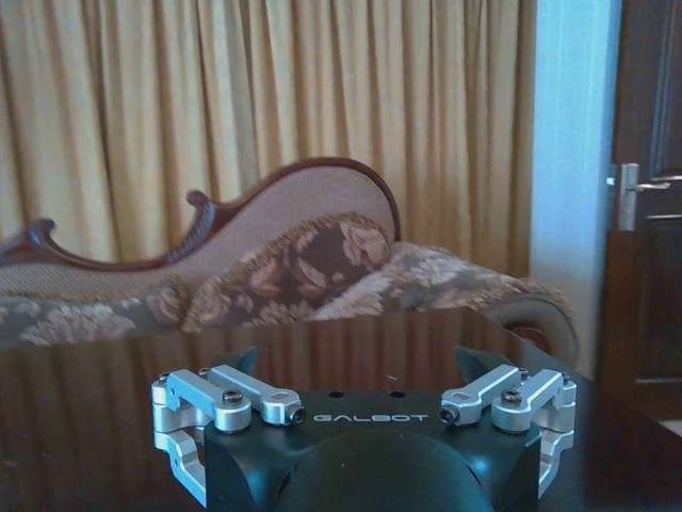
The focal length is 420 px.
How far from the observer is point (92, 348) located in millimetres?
465

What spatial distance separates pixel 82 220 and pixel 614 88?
2.355m

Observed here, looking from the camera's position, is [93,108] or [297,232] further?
[93,108]

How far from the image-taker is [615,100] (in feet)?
4.820

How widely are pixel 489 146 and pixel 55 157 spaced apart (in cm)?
226.1

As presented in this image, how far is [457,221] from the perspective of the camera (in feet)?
7.636

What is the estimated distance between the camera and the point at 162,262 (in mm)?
1610

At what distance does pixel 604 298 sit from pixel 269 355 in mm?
1584

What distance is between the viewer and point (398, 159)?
2.258m

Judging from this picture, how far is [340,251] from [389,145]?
1.037m

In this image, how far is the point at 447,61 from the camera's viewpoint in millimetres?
2246

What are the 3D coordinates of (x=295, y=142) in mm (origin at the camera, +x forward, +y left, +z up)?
(2158, 210, 601)

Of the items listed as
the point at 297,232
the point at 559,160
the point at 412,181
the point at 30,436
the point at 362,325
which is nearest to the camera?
the point at 30,436

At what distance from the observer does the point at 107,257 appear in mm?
2029

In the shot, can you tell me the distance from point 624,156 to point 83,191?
2.317 meters

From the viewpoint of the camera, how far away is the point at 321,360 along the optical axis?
430 mm

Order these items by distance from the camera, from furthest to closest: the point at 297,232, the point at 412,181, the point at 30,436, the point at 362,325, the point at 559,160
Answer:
the point at 412,181
the point at 559,160
the point at 297,232
the point at 362,325
the point at 30,436

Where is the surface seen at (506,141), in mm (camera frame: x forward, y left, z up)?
(2367, -971, 669)

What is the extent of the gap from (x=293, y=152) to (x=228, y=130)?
1.110 feet

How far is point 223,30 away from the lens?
1980 mm

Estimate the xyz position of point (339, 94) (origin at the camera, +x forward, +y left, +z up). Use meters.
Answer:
(2.179, -0.016, 0.860)

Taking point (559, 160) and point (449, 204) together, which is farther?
point (449, 204)

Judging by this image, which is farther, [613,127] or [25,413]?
[613,127]
